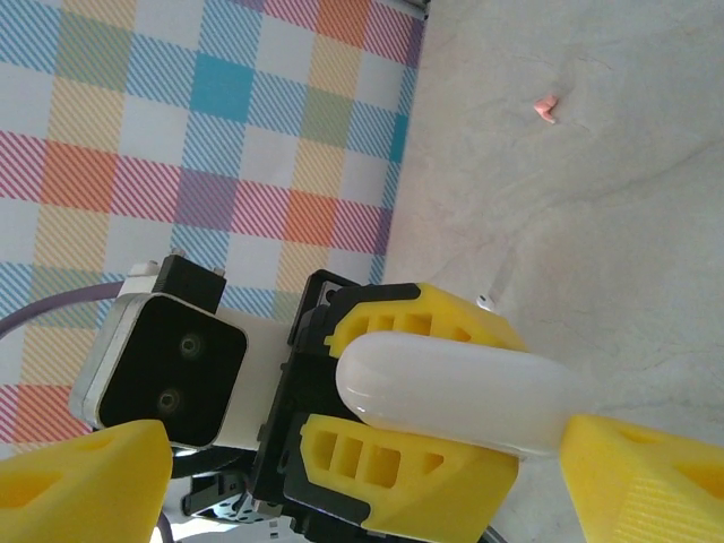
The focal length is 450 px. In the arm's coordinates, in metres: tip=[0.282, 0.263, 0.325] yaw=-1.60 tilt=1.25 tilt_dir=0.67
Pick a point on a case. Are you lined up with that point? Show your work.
Case: at (453, 390)
Where the gripper would land if lowered straight down: (422, 439)
Offset right in the image: about 0.011 m
Offset up in the image: about 0.009 m
Image right, in the arm's axes = (cos(yaw), sin(yaw)) = (cos(-1.60), sin(-1.60)) = (-0.029, -1.000)
Image up, in the arm's axes = (-sin(yaw), cos(yaw)) = (1.000, -0.029)
Move = offset right * image right + offset up * image up = 0.011 * (-0.029, -1.000) + 0.009 * (1.000, -0.029) = (0.009, -0.011) m
Goal = tip + move = (0.282, 0.263) + (0.009, -0.011) = (0.291, 0.252) m
Length of the move = sqrt(0.009^2 + (-0.011)^2) = 0.014 m
Lined up (within 0.02 m)? 0.014 < 0.02, so yes
